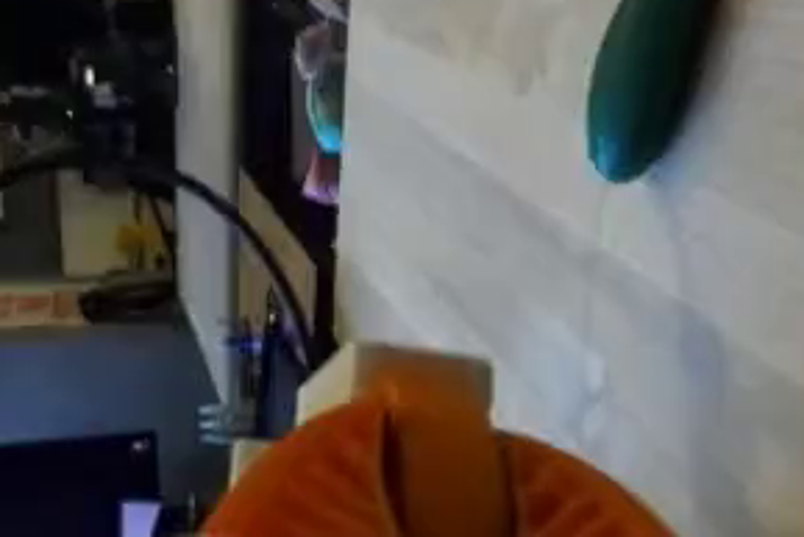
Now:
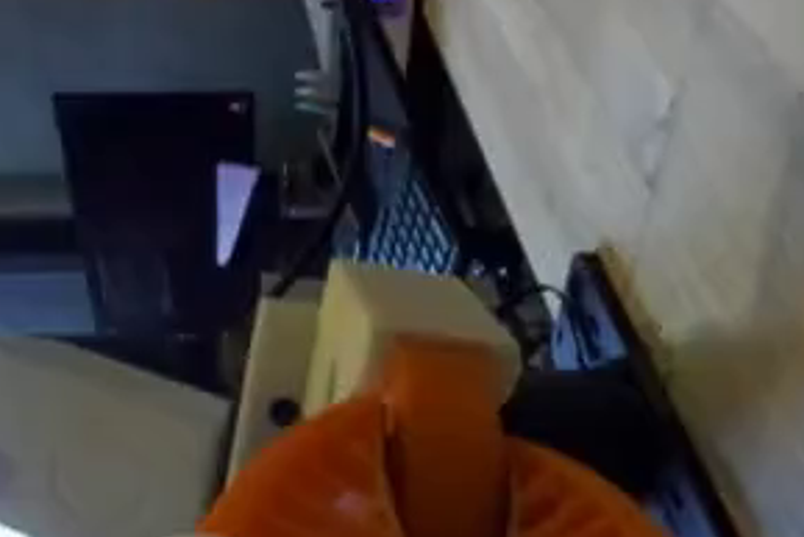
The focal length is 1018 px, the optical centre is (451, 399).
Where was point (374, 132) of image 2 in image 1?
hidden
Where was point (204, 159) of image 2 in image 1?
[107, 497]
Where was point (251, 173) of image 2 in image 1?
[155, 507]
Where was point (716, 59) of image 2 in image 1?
[643, 330]
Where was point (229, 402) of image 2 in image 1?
out of view
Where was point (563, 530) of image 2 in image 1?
on the gripper
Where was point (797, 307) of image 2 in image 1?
out of view
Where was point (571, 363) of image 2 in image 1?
out of view
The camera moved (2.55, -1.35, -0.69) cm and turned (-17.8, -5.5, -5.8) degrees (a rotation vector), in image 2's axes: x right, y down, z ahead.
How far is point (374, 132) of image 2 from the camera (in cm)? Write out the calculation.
In image 1: hidden, so can't triangulate
Depth ≈ 95.8 cm
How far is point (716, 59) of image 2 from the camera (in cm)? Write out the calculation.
In image 1: (643, 330)
Lens distortion: small
Without the rotation = (643, 330) rotated by (17.8, 5.5, 5.8) degrees = (788, 17)
Shift in x = 788 - 716 = 72 px
Pixels from centre = 788 - 451 = 337 px
Depth = (focal length × move right - pixels from centre × move ahead) / shift = (1018 × 2.55 - 337 × (-0.69)) / 72 = (2595.9 - (-232.53)) / 72 = 2828.43 / 72 = 39.3 cm
